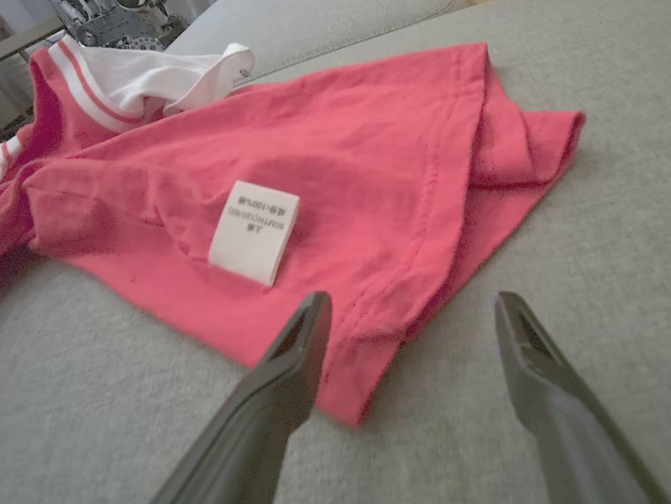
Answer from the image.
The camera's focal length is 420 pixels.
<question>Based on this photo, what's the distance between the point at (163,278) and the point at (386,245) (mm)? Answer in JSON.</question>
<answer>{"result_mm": 91}</answer>
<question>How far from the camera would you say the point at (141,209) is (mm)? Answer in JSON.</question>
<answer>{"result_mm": 186}</answer>
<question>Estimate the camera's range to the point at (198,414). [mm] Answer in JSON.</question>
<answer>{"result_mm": 130}</answer>
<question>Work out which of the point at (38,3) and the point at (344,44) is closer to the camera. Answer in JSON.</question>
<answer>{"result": "point at (344,44)"}</answer>
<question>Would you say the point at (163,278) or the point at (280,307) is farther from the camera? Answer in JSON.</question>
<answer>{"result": "point at (163,278)"}</answer>
